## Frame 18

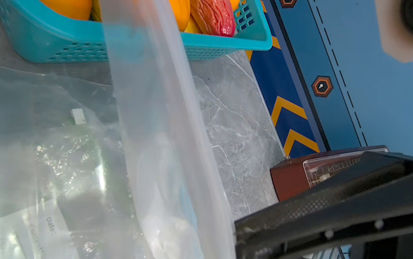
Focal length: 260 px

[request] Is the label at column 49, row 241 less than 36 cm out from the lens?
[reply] Yes
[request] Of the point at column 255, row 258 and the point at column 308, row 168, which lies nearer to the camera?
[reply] The point at column 255, row 258
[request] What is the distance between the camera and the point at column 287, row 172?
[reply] Around 47.8 cm
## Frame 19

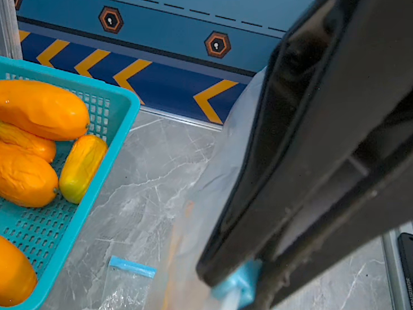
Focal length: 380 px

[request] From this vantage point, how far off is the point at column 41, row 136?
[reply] Around 51.5 cm
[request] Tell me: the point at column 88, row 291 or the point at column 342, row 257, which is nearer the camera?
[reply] The point at column 342, row 257
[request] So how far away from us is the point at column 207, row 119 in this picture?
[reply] Around 79.2 cm
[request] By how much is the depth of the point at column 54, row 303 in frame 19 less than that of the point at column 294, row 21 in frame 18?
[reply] 17.6 cm
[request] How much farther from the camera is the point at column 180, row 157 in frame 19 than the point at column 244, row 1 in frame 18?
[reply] 20.0 cm
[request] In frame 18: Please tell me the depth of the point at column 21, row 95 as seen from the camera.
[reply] Around 24.5 cm
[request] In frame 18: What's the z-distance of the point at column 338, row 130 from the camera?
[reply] Around 56.5 cm
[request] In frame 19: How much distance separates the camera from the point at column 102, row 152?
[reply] Around 52.9 cm
